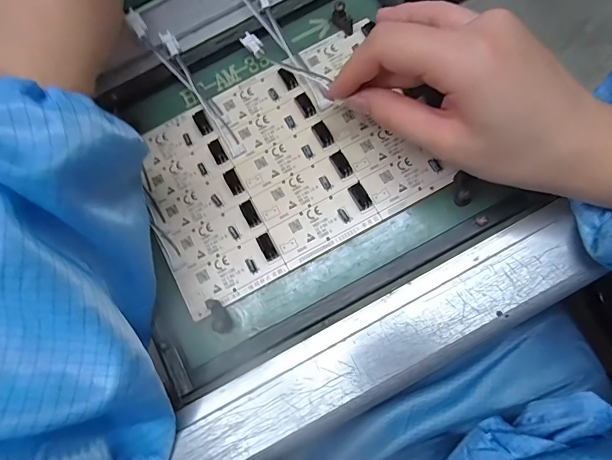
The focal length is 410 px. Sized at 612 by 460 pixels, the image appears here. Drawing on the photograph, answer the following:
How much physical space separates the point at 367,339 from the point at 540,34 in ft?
1.18

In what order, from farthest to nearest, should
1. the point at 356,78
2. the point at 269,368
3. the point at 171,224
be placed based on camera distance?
the point at 171,224
the point at 269,368
the point at 356,78

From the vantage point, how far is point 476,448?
27.5cm

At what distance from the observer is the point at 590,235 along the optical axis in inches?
8.62

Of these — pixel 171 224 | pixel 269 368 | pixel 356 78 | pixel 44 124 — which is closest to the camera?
pixel 44 124

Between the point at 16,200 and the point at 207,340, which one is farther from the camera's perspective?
the point at 207,340

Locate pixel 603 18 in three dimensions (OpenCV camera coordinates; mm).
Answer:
(280, -199, 385)

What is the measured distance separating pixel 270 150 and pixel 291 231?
0.184 ft

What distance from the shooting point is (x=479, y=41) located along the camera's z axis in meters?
0.17

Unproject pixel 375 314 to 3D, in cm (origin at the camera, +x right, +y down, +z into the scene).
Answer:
(4.0, 4.8, 23.5)

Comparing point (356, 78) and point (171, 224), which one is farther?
point (171, 224)

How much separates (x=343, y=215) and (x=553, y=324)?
12.10 inches

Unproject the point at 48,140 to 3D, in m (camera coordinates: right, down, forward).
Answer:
(-0.094, -0.033, 0.150)

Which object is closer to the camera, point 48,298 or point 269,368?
point 48,298

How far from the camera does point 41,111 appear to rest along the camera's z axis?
151mm

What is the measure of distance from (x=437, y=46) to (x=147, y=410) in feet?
0.72

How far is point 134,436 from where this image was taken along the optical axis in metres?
0.22

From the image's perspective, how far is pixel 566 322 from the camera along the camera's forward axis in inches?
16.73

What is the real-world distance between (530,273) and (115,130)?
22.5 cm

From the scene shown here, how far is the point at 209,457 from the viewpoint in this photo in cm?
22.2

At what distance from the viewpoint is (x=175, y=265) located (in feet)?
0.85

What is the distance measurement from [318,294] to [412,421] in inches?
9.75

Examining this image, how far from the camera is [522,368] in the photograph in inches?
16.30
